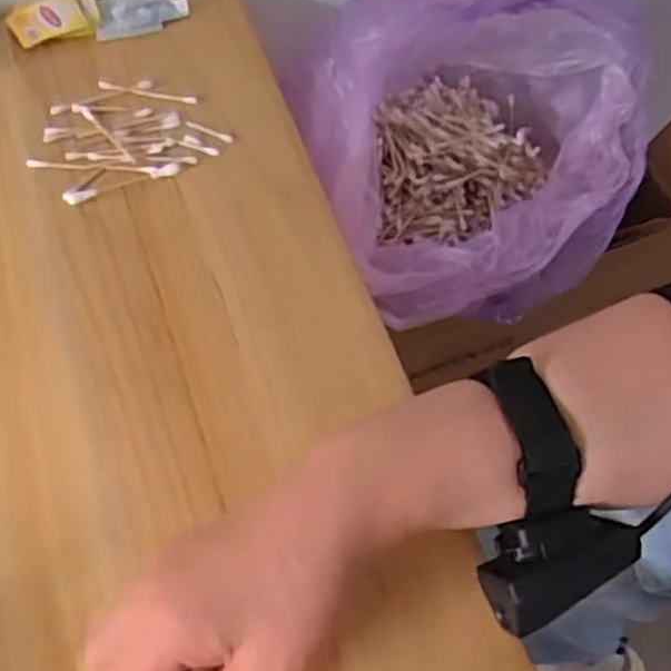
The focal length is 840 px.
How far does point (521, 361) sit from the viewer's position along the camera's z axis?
1.205 ft

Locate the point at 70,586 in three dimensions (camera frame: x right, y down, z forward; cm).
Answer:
(-12.6, 11.9, 40.2)

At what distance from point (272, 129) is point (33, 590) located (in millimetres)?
344

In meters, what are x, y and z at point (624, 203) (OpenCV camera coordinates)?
(0.234, -0.107, 0.678)

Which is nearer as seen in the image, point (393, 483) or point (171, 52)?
point (393, 483)

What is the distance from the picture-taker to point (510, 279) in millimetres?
621

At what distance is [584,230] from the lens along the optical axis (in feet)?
2.161

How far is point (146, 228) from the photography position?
54.8 centimetres

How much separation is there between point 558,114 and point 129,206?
1.349 feet

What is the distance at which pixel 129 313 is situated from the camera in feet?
1.684

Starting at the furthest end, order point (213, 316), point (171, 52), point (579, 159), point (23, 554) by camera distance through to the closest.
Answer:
point (579, 159) → point (171, 52) → point (213, 316) → point (23, 554)

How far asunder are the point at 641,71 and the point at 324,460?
50.6 cm

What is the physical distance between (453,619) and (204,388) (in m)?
0.189

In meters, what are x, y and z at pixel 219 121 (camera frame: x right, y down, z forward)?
(-0.081, -0.150, 0.593)

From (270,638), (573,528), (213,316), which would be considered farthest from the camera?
(213,316)

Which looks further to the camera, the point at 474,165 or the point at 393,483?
the point at 474,165

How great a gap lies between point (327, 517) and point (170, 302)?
0.764ft

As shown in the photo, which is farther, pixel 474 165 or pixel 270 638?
pixel 474 165

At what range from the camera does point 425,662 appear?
388 mm

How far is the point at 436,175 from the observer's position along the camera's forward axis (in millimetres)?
695

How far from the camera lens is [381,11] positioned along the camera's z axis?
587 mm

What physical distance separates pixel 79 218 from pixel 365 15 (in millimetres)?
245

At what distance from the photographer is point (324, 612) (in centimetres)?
32.6
